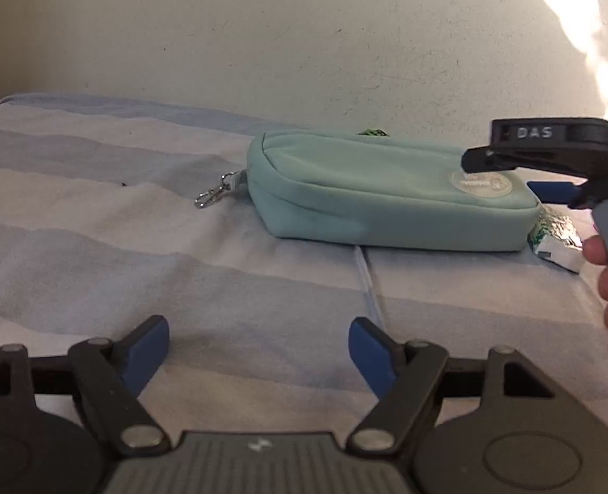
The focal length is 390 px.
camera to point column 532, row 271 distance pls 26.1 cm
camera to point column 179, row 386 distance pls 14.0 cm
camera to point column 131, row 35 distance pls 32.5 cm
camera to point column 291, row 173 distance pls 21.7 cm
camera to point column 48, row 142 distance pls 25.8 cm
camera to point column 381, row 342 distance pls 11.7 cm
